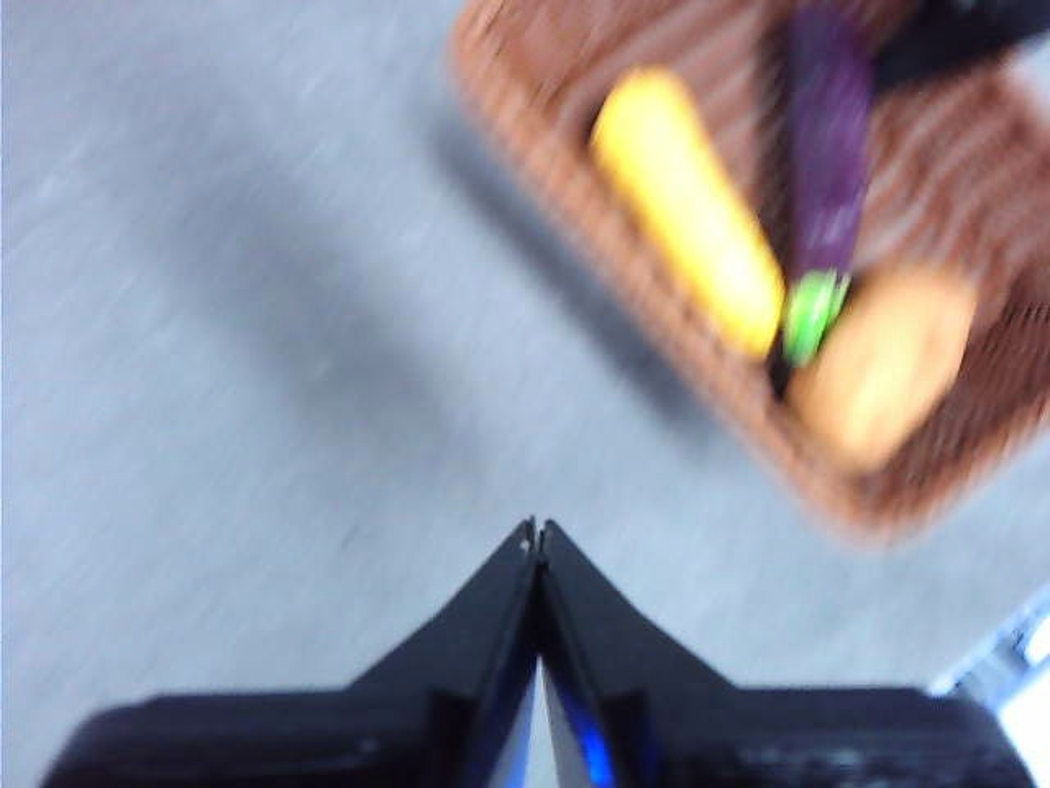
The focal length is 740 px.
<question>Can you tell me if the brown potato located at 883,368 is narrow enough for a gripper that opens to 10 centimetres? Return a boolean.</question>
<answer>True</answer>
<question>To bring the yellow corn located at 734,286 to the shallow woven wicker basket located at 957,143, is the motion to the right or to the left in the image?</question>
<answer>Right.</answer>
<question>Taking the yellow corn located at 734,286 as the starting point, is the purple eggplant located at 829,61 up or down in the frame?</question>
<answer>Up.</answer>
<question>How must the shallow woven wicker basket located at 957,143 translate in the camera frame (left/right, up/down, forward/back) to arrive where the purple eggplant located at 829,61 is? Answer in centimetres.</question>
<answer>8.0 centimetres left; 2.9 centimetres up; 3.2 centimetres back.</answer>
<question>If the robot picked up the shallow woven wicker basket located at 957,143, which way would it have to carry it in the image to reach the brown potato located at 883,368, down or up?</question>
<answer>Down.</answer>
